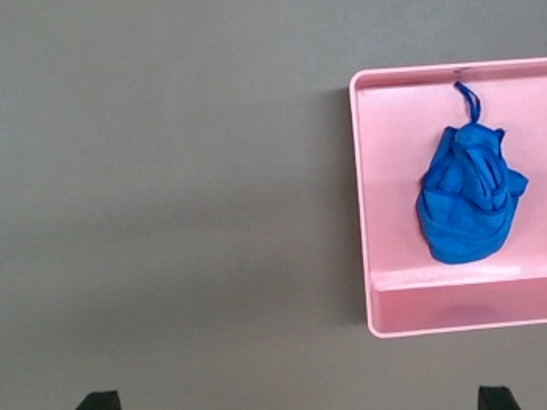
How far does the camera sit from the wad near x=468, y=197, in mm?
579

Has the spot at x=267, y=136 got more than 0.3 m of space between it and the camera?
yep

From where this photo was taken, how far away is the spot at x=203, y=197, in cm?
63.6

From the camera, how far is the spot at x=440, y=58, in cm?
58.5

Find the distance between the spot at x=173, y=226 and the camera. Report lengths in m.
0.645

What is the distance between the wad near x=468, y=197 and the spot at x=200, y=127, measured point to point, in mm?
278

